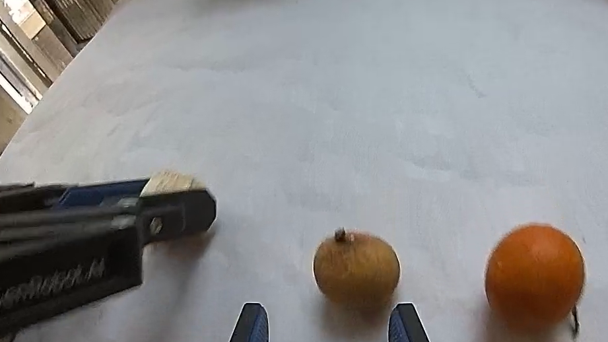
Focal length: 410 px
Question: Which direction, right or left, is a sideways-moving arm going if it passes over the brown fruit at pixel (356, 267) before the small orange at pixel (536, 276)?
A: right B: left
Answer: A

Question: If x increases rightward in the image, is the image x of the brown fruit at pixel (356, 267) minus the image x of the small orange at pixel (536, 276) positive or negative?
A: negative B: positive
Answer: A

